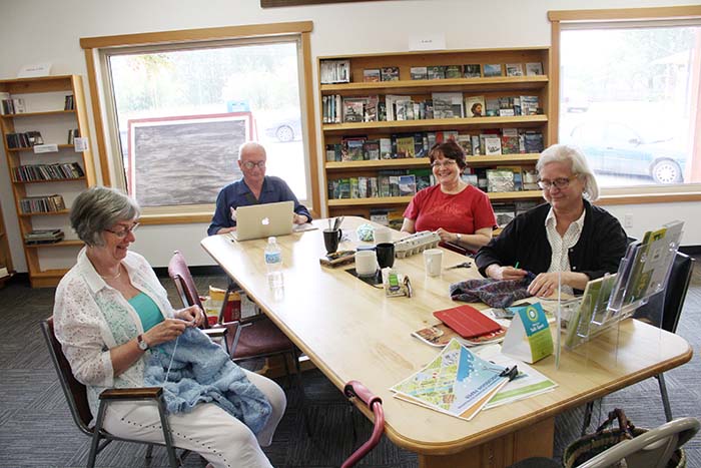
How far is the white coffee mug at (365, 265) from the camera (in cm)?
220.7
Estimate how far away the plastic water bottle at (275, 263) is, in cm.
246.3
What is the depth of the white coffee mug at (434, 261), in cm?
213.5
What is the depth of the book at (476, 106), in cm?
458.6
